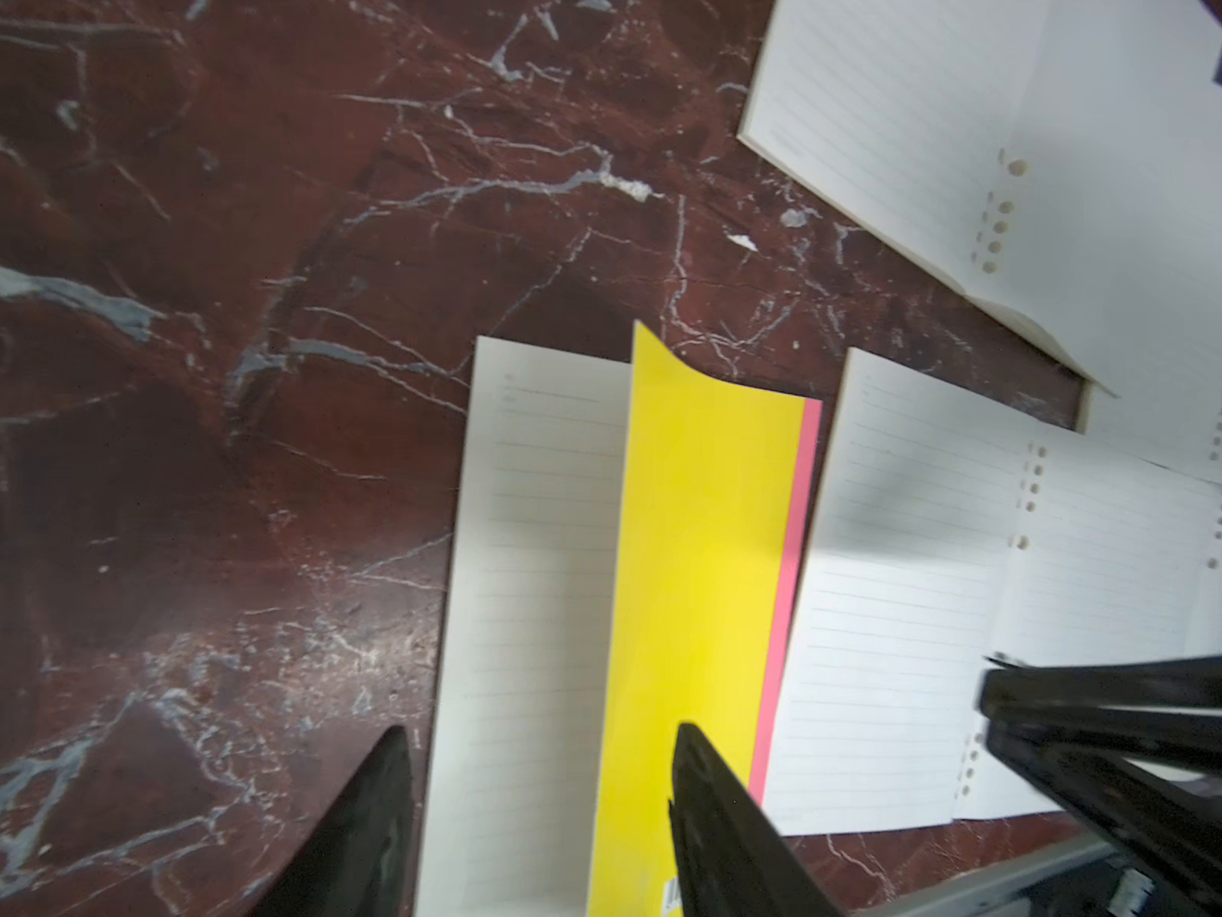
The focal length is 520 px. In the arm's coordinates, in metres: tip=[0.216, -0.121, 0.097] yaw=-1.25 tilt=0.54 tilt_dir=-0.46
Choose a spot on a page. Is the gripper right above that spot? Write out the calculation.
Page: at (889, 82)
Going straight down, the gripper lands at: (440, 589)
Error right in the image ≈ 0.195 m
Error up in the image ≈ 0.184 m
Image right, in the arm's axes = (cos(yaw), sin(yaw)) = (cos(-1.25), sin(-1.25)) = (0.315, -0.949)
Image up, in the arm's axes = (-sin(yaw), cos(yaw)) = (0.949, 0.315)
Move = error right × image right + error up × image up = 0.195 × (0.315, -0.949) + 0.184 × (0.949, 0.315) = (0.236, -0.127) m
New position = tip + move = (0.216, -0.121) + (0.236, -0.127) = (0.452, -0.248) m
Distance to move = √(0.236² + (-0.127)²) = 0.268 m
Lined up (within 0.02 m)? 0.268 ≥ 0.02, so no
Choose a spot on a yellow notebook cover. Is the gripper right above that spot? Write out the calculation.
Yellow notebook cover: at (719, 461)
Going straight down, the gripper lands at: (440, 589)
Error right in the image ≈ 0.110 m
Error up in the image ≈ 0.035 m
Image right, in the arm's axes = (cos(yaw), sin(yaw)) = (cos(-1.25), sin(-1.25)) = (0.315, -0.949)
Image up, in the arm's axes = (-sin(yaw), cos(yaw)) = (0.949, 0.315)
Move = error right × image right + error up × image up = 0.110 × (0.315, -0.949) + 0.035 × (0.949, 0.315) = (0.068, -0.093) m
New position = tip + move = (0.216, -0.121) + (0.068, -0.093) = (0.284, -0.214) m
Distance to move = √(0.068² + (-0.093)²) = 0.115 m
Lined up (within 0.02 m)? 0.115 ≥ 0.02, so no
